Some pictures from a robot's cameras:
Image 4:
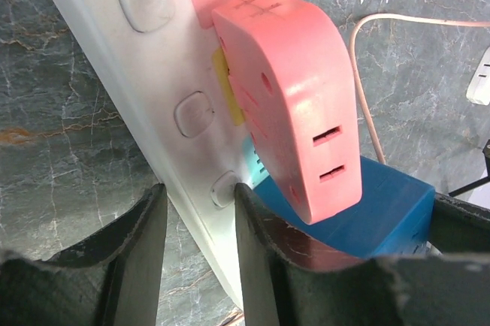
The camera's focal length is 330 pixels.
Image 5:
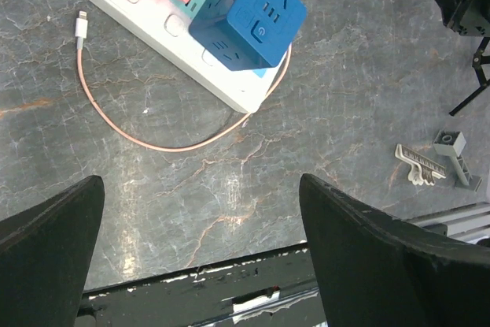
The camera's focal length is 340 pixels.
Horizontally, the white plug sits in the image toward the left.
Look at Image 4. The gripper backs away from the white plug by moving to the left.
